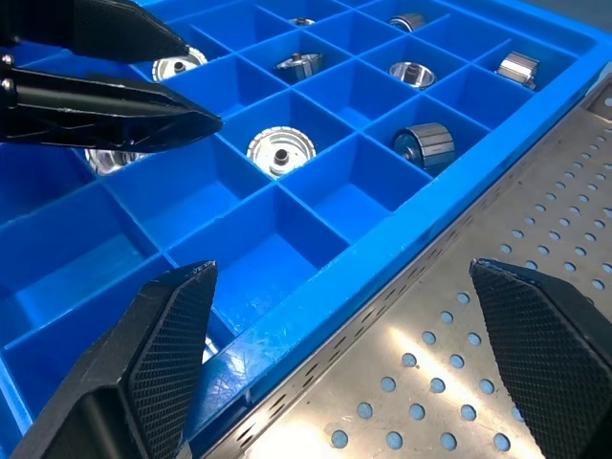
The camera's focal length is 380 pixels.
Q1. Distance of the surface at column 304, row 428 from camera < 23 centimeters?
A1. Yes.

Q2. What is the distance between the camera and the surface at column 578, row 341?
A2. Approximately 6.4 centimeters.

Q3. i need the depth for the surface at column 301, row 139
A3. Approximately 22.0 centimeters.

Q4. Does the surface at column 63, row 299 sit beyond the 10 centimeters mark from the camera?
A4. Yes.

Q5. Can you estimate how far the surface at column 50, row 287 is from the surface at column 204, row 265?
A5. Approximately 13.2 centimeters.

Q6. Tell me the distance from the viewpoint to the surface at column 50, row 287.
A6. Approximately 18.3 centimeters.

